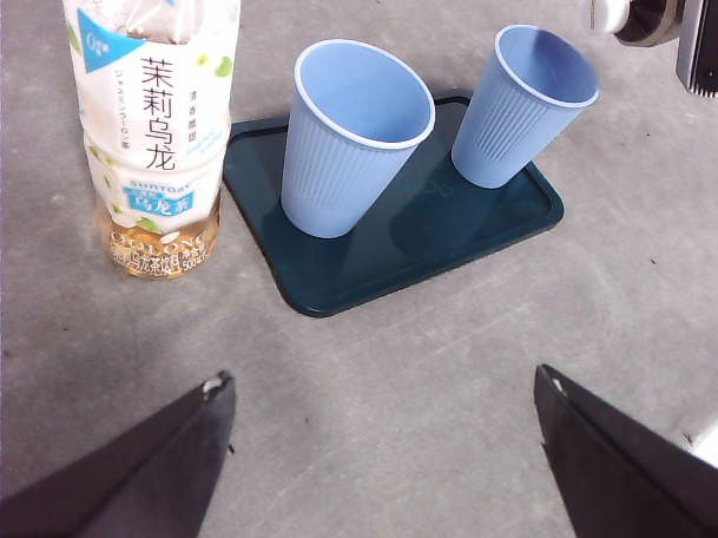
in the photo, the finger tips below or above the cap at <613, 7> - Below.
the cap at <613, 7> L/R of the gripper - Right.
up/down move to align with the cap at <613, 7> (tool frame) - Up: 0.10 meters.
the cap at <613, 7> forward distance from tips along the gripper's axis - 0.26 meters.
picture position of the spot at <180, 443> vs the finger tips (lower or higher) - Lower.
